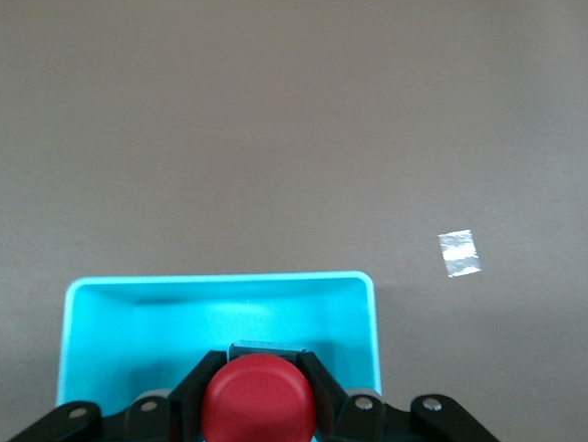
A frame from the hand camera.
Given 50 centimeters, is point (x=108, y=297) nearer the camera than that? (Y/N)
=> Y.
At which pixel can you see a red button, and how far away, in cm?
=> (x=259, y=409), 12.4 centimeters
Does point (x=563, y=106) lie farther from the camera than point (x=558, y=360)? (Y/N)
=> Y.
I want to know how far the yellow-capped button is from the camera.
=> This image doesn't seem to have a yellow-capped button in it.
